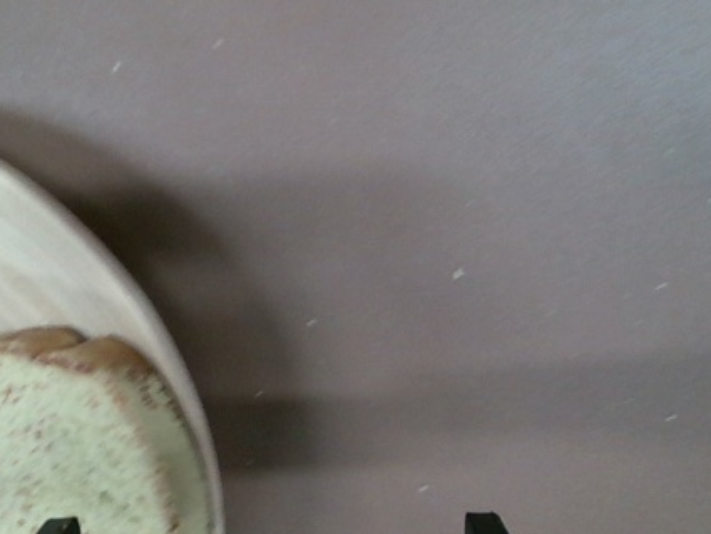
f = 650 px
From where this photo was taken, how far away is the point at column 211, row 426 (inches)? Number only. 10.2
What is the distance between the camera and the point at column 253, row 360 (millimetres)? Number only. 253
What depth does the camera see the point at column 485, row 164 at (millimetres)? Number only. 232
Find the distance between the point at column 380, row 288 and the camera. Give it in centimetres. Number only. 24.3
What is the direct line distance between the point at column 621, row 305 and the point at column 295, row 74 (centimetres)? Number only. 14.3
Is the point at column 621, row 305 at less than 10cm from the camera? No.
